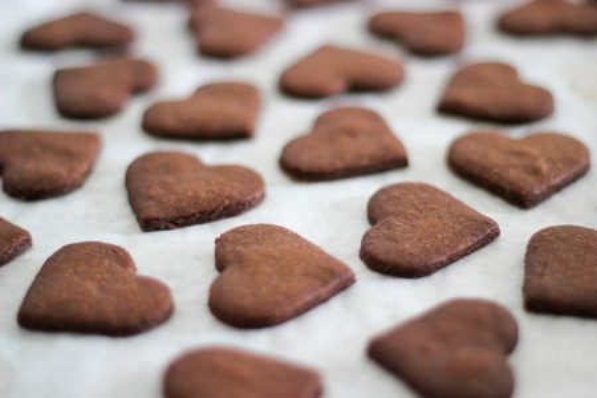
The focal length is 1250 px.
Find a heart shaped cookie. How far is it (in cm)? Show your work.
Location: (94, 293)
Edges: (27, 292), (170, 296)
Size in the image = sqrt((170 - 27)^2 + (296 - 292)^2) = 143 px
Actual size: about 5.0 cm
Depth = focal length * actual size / size in the image = 1250 * 5.0 / 143 = 43.7 cm
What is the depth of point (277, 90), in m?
0.575
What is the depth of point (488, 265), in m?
0.458
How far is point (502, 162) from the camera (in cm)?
49.9
